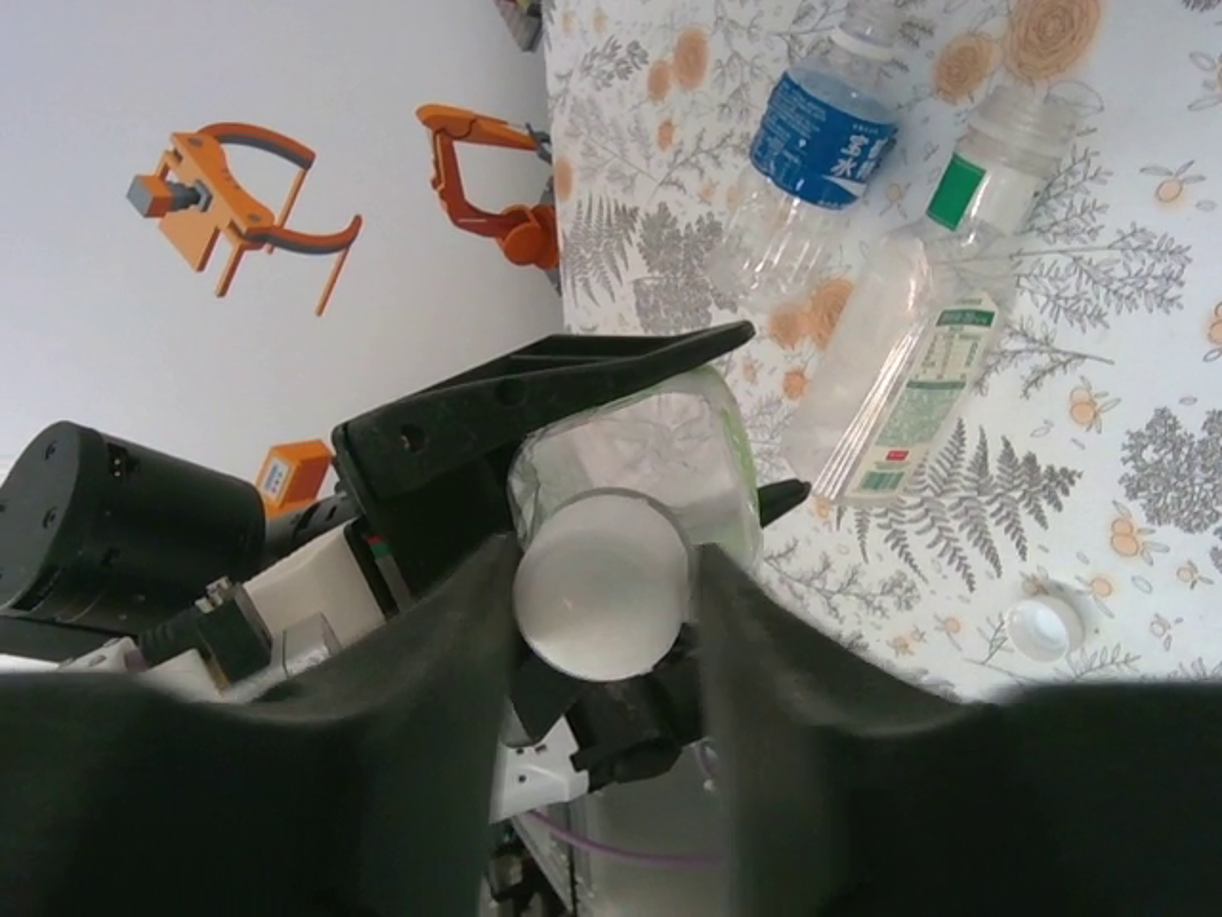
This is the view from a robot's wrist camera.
If the loose cap @ (1047, 623) were shoved to the left across the picture, would it head toward the middle or the edge?
the middle
If a pointer landed on the white cap @ (602, 583) when it was meant for the loose cap @ (1047, 623), which direction would correct it, left or right?
right
In a nearest-first ordering of the white cap @ (602, 583) and the loose cap @ (1047, 623) by distance from the camera, would placing the loose cap @ (1047, 623) first be correct or wrong?
wrong
If the white cap @ (602, 583) were picked up and set down right beside the loose cap @ (1047, 623), would it have moved mostly toward the camera or away from the camera?
away from the camera
